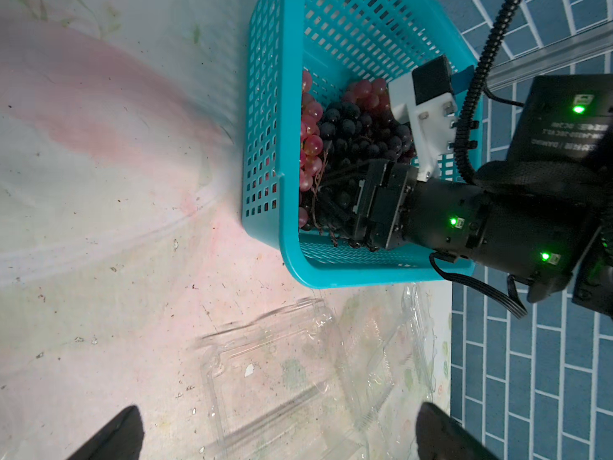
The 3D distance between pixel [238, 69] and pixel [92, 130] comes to 14 centimetres.
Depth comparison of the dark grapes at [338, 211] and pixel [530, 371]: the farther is pixel [530, 371].
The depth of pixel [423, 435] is 9 centimetres.
